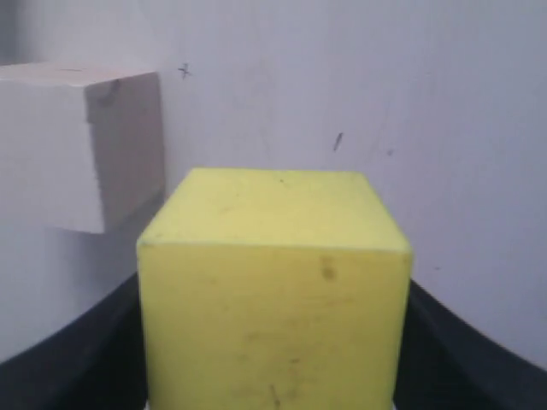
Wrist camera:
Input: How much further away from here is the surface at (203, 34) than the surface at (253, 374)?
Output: approximately 172 mm
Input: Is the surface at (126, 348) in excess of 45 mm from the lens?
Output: yes
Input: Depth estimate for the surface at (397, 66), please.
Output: approximately 242 mm
